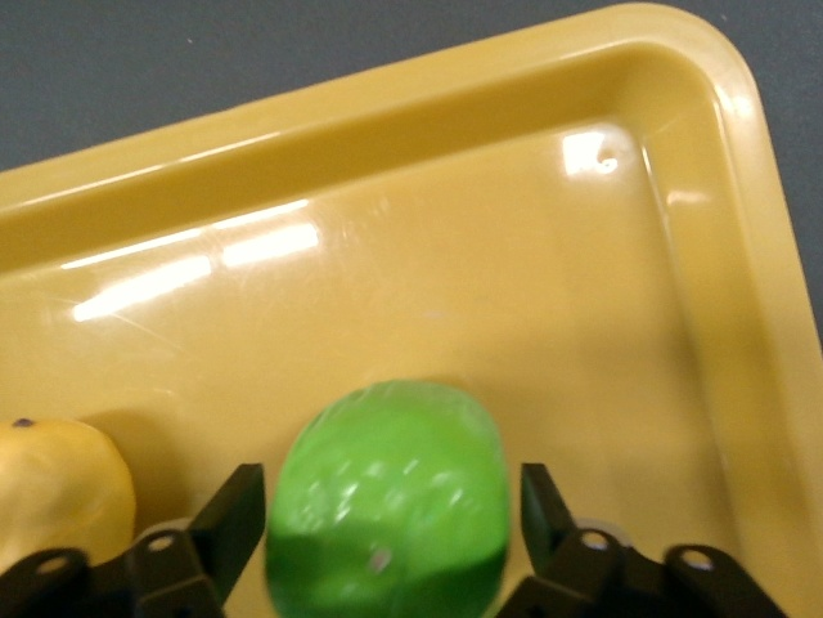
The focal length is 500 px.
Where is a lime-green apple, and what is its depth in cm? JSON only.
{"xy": [386, 522], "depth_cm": 12.0}
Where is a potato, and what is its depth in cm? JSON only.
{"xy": [53, 483], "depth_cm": 14.4}
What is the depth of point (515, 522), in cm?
17.9
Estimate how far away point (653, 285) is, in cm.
18.0
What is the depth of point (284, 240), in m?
0.186
